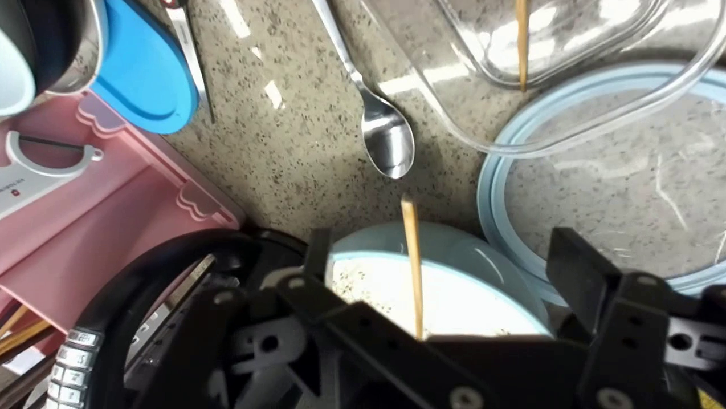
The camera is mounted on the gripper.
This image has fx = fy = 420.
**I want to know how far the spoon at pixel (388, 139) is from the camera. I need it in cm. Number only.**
29.2

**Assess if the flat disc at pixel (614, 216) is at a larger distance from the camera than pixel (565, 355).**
Yes

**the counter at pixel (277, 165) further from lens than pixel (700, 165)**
Yes

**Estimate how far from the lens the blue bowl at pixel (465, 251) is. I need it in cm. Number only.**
27.2

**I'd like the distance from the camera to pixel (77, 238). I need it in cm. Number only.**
34.4

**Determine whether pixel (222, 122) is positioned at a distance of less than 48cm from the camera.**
Yes

